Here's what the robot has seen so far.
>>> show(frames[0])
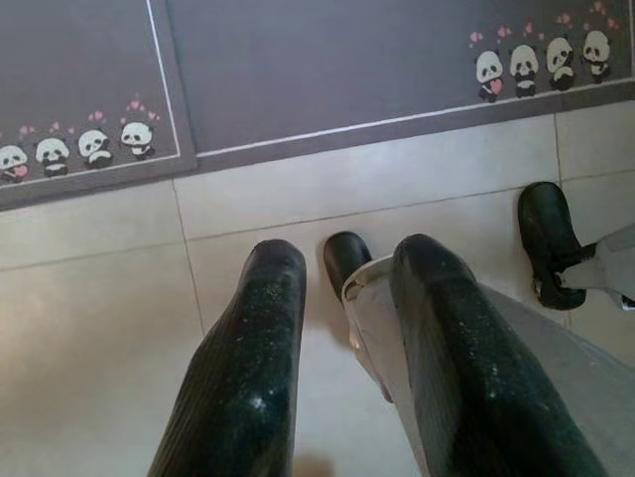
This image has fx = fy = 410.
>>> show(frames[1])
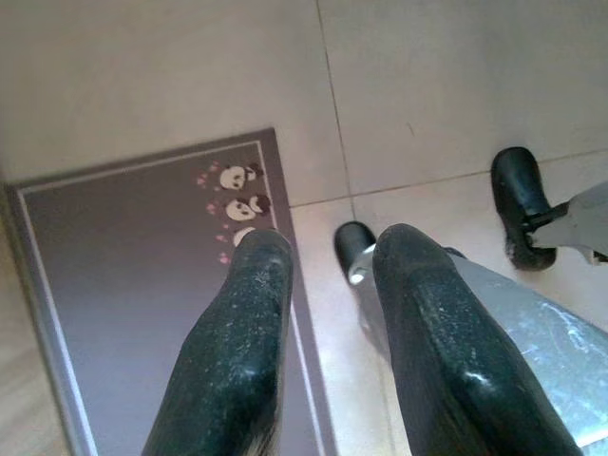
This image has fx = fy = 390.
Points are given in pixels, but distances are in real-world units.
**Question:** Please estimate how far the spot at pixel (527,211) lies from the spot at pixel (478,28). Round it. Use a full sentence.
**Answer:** The direct distance between the spot at pixel (527,211) and the spot at pixel (478,28) works out to 28 cm.

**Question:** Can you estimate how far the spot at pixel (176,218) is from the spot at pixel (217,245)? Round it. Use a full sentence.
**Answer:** The real-world distance between the spot at pixel (217,245) and the spot at pixel (176,218) is approximately 8 cm.

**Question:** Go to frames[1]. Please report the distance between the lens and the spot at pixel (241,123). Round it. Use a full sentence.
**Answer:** The spot at pixel (241,123) has a depth from the camera of 61 cm.

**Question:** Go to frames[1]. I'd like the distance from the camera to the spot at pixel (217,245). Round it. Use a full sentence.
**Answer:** The camera sees the spot at pixel (217,245) at a depth of 63 cm.

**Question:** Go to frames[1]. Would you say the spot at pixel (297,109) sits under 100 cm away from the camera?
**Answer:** Yep

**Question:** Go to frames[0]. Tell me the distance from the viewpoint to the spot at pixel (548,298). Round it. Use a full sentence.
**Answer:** The spot at pixel (548,298) is at a depth of 59 cm.

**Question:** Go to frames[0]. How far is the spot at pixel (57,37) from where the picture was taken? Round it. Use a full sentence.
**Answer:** The camera sees the spot at pixel (57,37) at a depth of 55 cm.

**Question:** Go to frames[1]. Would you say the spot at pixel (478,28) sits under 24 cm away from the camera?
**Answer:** Nope

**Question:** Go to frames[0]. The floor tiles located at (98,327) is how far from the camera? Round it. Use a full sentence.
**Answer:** The floor tiles located at (98,327) appear at a camera distance of 62 cm.

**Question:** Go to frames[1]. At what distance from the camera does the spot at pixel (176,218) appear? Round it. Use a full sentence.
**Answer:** The z-distance from the camera to the spot at pixel (176,218) is 63 cm.

